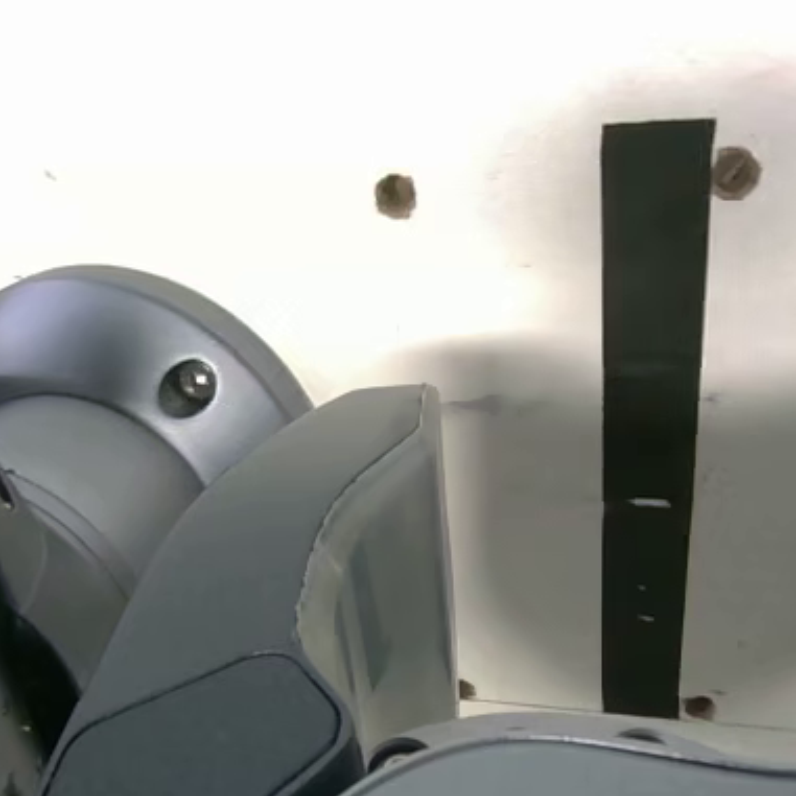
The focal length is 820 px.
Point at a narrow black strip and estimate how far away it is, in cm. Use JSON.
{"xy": [654, 164], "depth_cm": 15.1}
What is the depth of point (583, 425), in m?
0.181
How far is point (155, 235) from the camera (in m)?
0.179
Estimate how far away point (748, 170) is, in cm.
14.8
